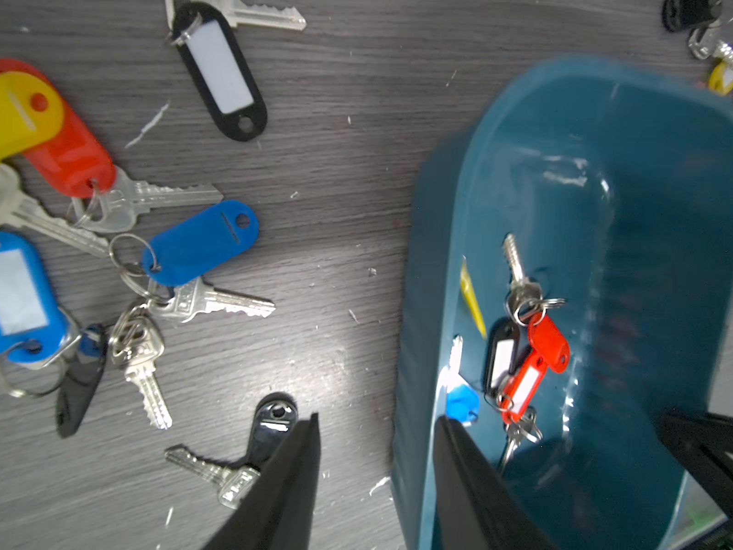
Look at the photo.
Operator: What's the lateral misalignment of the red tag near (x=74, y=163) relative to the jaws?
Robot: Left 0.110 m.
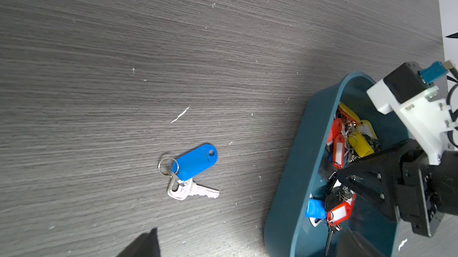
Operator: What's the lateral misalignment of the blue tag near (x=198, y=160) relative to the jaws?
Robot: Left 0.046 m.
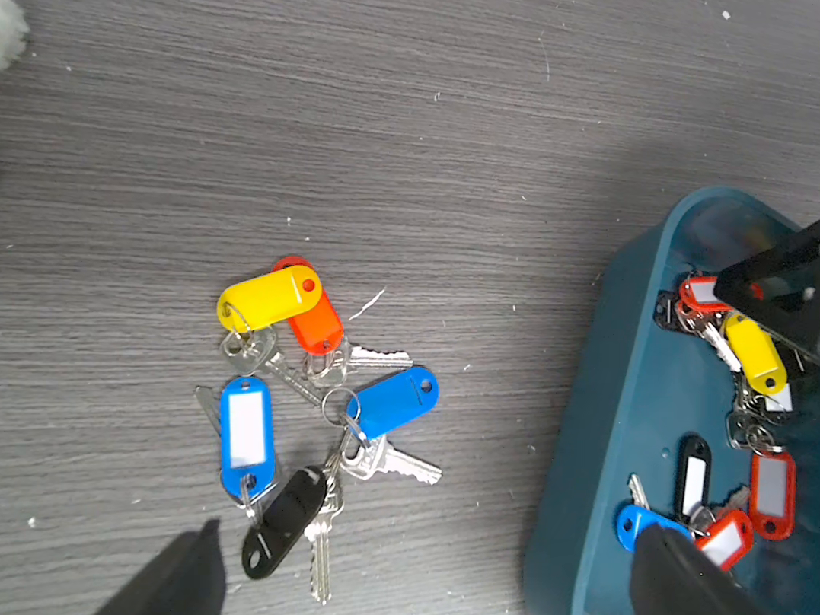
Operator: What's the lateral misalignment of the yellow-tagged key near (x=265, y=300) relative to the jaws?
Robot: Left 0.070 m.
